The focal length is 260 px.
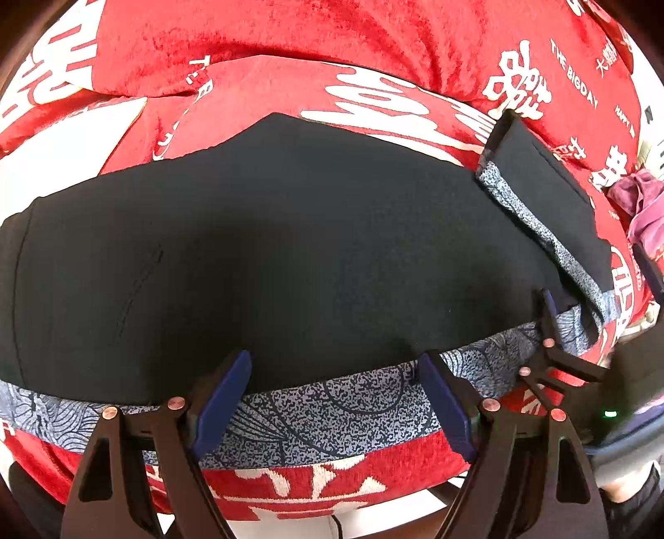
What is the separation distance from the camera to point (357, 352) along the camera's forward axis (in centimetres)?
12.0

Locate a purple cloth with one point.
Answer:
(639, 207)

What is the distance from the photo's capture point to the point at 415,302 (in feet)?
0.44

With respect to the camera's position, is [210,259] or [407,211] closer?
[210,259]

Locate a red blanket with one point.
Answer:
[291,46]

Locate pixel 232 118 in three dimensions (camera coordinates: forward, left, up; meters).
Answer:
(0.207, 0.104, 0.168)

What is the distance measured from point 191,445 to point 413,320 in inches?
4.59

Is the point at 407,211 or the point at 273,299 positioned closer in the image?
the point at 273,299

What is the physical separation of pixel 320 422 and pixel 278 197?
12.1cm

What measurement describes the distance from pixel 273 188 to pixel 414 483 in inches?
8.89

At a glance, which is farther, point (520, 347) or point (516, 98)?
point (516, 98)

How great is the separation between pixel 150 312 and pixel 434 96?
484 millimetres

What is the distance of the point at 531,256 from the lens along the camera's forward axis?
0.17 m

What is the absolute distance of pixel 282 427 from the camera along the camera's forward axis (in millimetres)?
99

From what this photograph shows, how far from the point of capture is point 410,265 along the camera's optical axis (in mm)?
142

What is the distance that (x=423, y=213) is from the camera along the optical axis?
0.16 metres

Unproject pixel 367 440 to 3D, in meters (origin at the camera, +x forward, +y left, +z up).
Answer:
(0.103, -0.016, -0.075)

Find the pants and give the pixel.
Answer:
(552, 199)

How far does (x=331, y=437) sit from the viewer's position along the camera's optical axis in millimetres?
101

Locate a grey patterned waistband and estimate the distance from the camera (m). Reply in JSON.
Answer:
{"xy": [332, 411], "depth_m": 0.106}

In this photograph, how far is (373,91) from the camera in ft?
0.90
